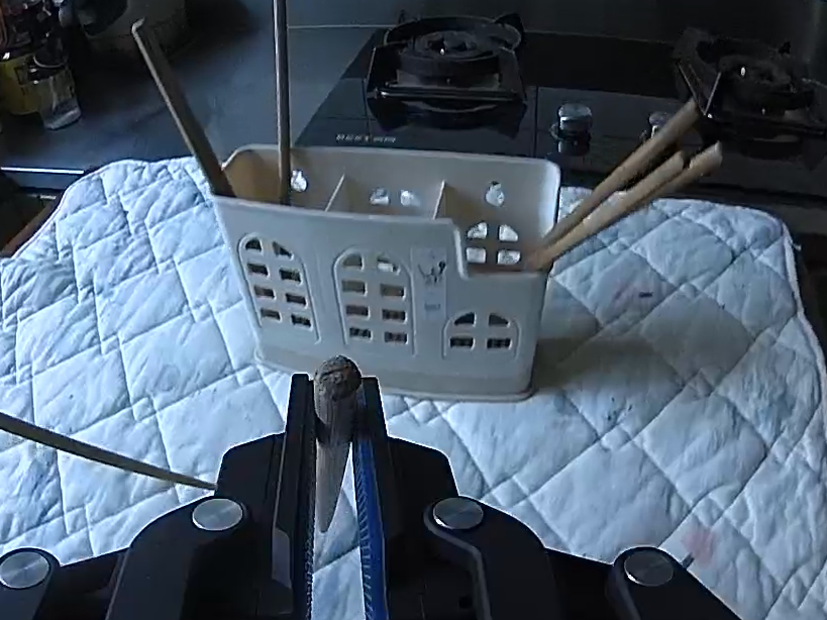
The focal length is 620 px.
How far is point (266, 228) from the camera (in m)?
0.345
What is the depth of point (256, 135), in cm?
76.6
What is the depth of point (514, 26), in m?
0.845
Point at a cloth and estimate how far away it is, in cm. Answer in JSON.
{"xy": [678, 416], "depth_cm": 34.1}
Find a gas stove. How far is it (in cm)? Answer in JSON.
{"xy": [430, 83], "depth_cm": 78.0}
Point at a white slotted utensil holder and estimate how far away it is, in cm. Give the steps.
Location: (391, 256)
Edges: (232, 259), (545, 282)
Apparent size = √((545 − 232)² + (282 − 259)²) = 314 px
Actual size ≈ 18.2 cm
Distance from the camera = focal length × actual size / apparent size = 620 × 18.2 / 314 = 35.9 cm
